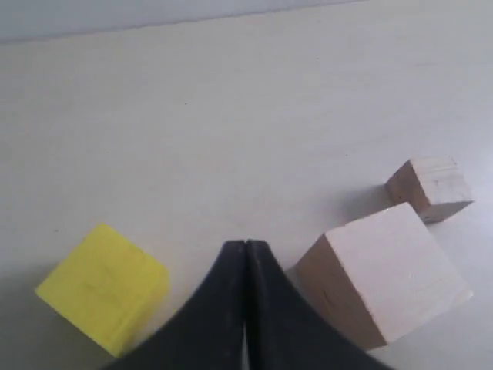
In the wrist view, how should the gripper be shifted to sit in line with the yellow cube seen at column 108, row 285?
89 mm left, 86 mm down

lateral/vertical alignment correction for the wood cube seen at column 377, row 277
89 mm right, 90 mm down

Camera-to-yellow cube seen at column 108, row 285 range?
247 mm

